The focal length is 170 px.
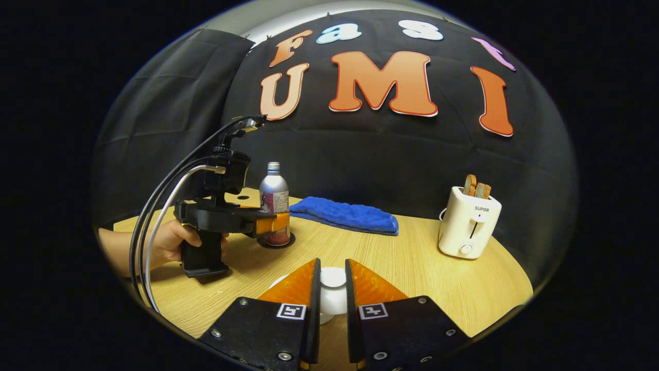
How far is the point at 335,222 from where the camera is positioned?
18.62 inches

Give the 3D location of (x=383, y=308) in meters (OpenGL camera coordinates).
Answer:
(0.029, -0.074, -0.064)

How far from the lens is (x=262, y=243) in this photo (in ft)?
1.128

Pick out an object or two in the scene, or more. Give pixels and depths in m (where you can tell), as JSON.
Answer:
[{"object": "wooden table", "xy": [412, 268], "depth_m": 0.271}, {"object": "coaster", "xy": [263, 243], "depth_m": 0.342}, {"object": "cream toaster", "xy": [467, 227], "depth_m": 0.246}, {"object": "white teacup lid", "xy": [333, 277]}, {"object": "folded blue towel", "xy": [345, 213], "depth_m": 0.515}]

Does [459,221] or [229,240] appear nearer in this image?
[459,221]

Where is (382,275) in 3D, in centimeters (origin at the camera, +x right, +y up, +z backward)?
(9.7, -18.3, -25.8)

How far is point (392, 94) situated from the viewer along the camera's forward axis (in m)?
0.423

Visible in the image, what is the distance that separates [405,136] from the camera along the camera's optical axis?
1.493 feet

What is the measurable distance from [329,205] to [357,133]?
0.299 metres

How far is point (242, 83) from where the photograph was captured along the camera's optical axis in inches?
26.99

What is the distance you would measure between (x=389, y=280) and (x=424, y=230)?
27.8 cm

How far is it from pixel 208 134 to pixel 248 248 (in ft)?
2.730

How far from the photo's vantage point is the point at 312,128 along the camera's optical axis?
586 mm

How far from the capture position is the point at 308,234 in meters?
0.416

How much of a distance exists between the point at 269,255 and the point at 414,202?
482 mm

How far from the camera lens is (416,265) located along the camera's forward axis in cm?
27.7

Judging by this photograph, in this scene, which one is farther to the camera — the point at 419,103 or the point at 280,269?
the point at 419,103

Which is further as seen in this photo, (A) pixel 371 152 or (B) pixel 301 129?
(B) pixel 301 129
